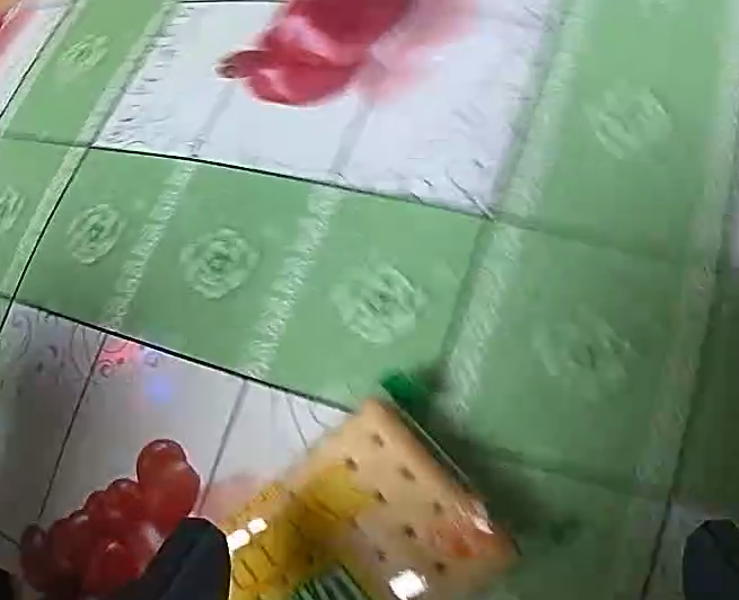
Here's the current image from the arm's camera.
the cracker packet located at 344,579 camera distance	12.7 cm
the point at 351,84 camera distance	19.5 cm
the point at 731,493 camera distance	12.9 cm
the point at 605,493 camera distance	13.7 cm
